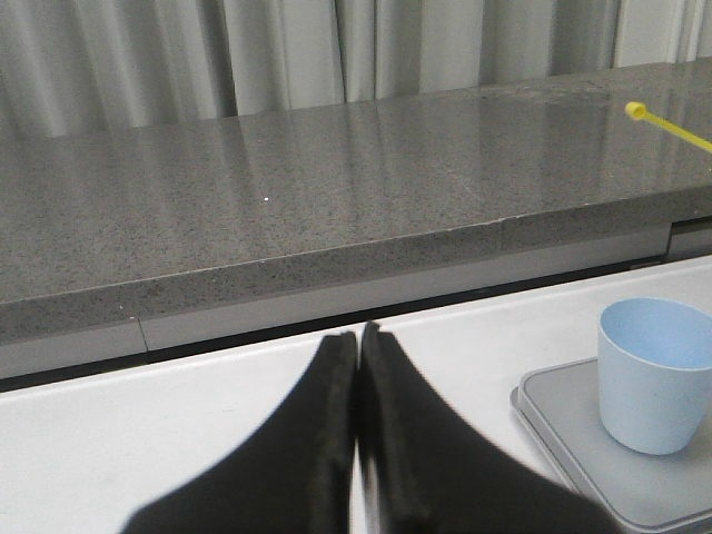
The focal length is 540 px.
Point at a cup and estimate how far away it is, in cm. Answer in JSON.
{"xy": [653, 339], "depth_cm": 37.4}
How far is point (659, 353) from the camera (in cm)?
37.2
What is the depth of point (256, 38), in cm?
104.1
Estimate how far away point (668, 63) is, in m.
1.20
